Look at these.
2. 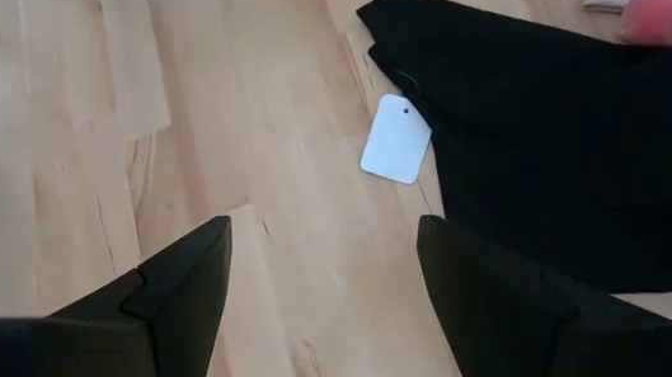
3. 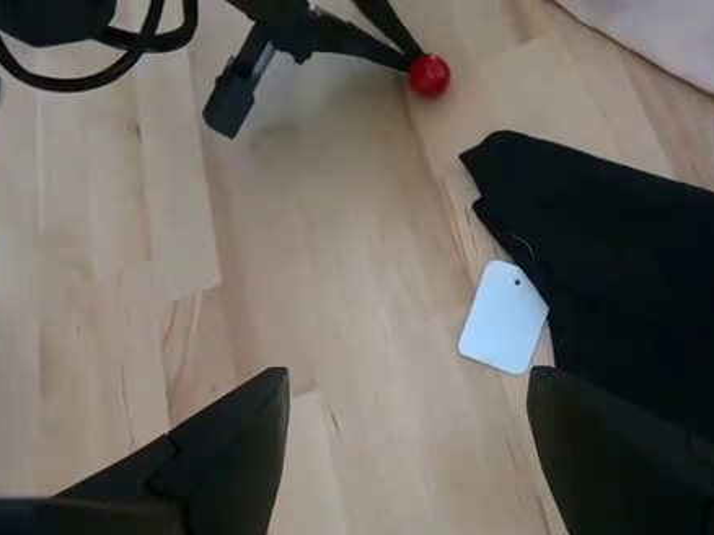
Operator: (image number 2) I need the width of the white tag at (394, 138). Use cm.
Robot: Around 3.7 cm across.
